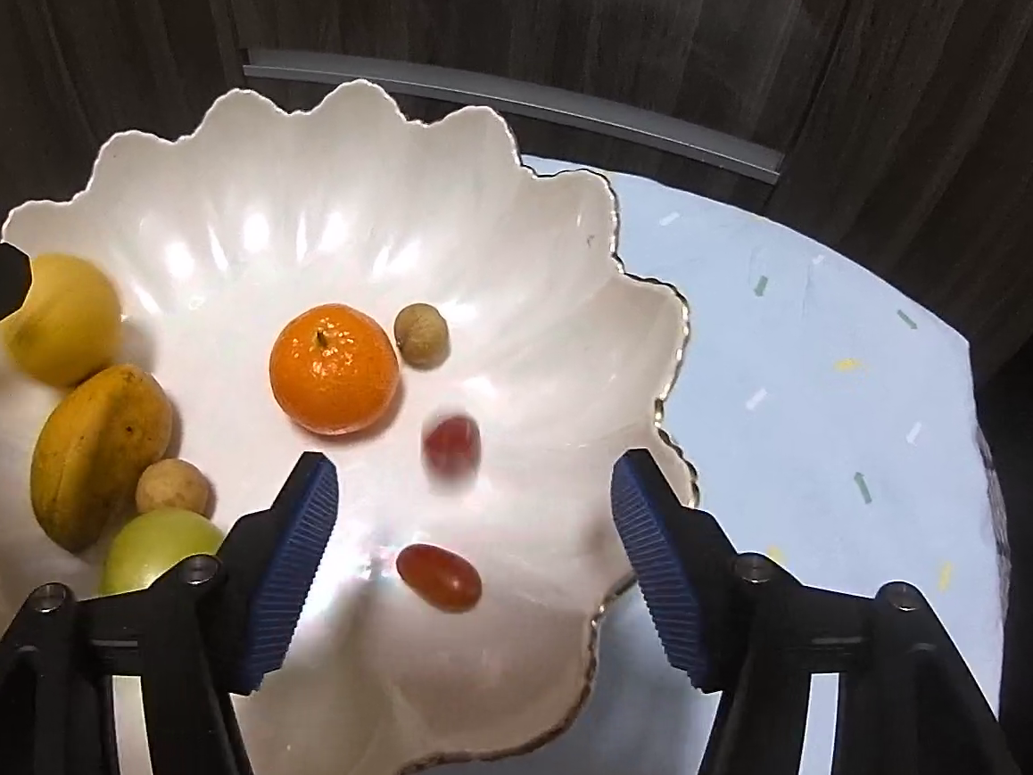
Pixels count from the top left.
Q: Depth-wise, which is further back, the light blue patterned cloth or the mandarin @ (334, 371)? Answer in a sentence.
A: Given the light blue patterned cloth and the mandarin @ (334, 371), the farther one from the lens is the light blue patterned cloth.
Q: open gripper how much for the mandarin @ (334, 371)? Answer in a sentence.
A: Measured across, the mandarin @ (334, 371) comes to 4.6 centimetres.
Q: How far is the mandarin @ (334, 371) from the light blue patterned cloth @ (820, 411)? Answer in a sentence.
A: Taking depth into account, the mandarin @ (334, 371) and the light blue patterned cloth @ (820, 411) are 21.4 centimetres apart.
